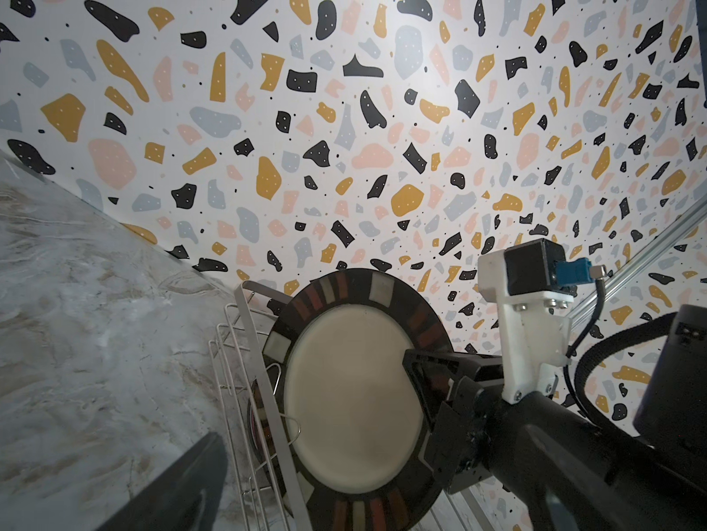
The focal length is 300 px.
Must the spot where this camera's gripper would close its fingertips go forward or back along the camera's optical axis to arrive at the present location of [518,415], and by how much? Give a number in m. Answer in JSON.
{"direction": "forward", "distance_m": 0.071}

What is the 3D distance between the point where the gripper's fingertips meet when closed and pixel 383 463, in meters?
0.194

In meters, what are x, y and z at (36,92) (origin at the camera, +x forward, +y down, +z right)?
(0.402, -0.199, -0.390)

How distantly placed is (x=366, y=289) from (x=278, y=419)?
0.137 meters

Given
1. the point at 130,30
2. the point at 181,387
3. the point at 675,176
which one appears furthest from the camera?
the point at 675,176

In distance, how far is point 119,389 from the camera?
291mm

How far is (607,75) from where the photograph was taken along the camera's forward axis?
554mm

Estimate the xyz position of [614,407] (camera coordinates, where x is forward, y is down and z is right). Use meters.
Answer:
(0.683, 0.329, 0.650)

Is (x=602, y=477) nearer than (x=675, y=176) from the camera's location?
Yes

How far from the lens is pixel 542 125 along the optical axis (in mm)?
569

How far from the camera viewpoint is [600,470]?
127 millimetres

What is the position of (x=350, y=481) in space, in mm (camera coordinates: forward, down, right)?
(263, 185, -2)

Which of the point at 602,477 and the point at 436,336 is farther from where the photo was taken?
the point at 436,336

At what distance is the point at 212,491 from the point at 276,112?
477 mm

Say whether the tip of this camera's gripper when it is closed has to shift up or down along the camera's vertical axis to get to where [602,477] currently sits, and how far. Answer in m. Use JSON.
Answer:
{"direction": "down", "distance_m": 0.036}

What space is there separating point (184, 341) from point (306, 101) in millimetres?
363

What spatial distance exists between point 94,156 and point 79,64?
0.335ft

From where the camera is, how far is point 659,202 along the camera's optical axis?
0.721 meters

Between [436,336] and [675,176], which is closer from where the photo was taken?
[436,336]

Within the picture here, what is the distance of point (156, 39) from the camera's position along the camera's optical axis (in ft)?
1.324

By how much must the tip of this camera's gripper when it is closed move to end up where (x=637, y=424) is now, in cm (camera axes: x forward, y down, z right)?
(2.8, 0.9, 12.0)

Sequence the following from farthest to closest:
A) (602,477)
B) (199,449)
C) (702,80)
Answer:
(702,80), (602,477), (199,449)

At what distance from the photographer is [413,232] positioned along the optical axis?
0.610 m

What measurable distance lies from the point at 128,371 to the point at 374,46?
502mm

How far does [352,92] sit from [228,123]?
192 mm

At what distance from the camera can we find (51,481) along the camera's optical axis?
215mm

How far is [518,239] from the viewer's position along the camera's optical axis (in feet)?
2.222
